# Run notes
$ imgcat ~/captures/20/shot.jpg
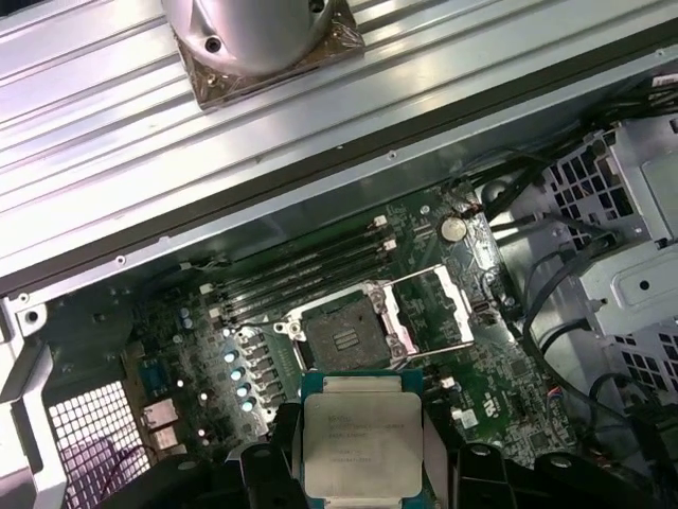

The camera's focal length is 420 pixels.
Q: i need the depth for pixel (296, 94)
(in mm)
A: ~381 mm
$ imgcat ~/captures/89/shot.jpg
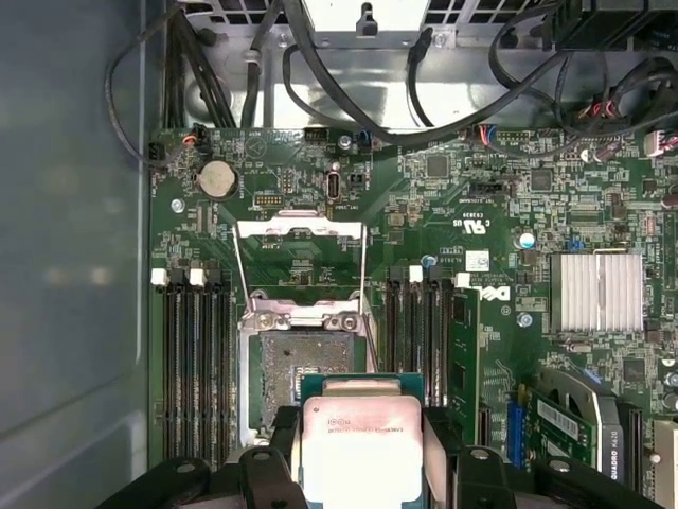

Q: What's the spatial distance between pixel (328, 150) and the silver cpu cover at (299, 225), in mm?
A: ~46 mm
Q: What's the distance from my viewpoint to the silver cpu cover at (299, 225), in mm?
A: ~235 mm
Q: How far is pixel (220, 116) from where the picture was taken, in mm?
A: ~248 mm
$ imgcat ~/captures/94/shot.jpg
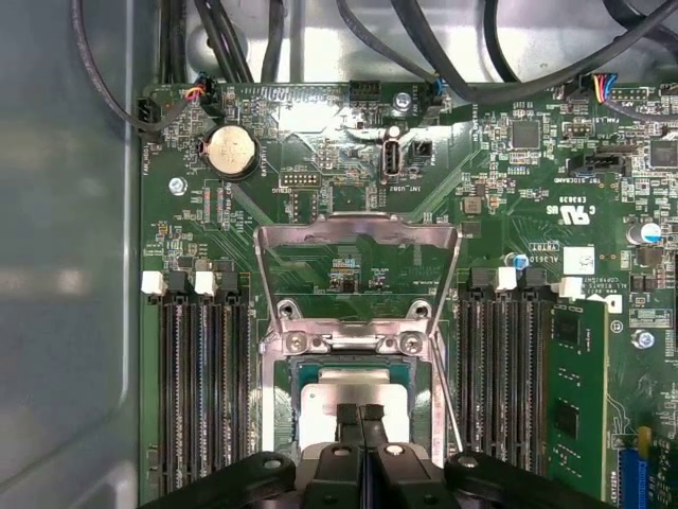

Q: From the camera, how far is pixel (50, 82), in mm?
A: ~126 mm
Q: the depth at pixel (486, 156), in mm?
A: ~176 mm
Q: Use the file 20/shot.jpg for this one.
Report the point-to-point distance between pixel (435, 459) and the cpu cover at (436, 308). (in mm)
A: ~218 mm
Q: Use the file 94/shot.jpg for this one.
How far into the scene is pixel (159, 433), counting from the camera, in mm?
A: ~174 mm
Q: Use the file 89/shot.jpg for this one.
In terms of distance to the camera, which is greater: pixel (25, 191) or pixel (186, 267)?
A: pixel (186, 267)
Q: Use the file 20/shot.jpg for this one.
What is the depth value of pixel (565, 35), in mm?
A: ~371 mm
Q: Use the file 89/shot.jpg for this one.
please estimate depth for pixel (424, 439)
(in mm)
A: ~148 mm
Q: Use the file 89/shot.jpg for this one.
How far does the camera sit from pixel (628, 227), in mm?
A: ~232 mm
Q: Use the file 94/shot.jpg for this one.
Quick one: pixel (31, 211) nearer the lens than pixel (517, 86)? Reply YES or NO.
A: YES
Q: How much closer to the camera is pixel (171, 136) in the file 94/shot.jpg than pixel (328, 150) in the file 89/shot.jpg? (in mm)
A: 59 mm
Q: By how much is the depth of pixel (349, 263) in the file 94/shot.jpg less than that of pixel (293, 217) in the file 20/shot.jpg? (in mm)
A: 106 mm
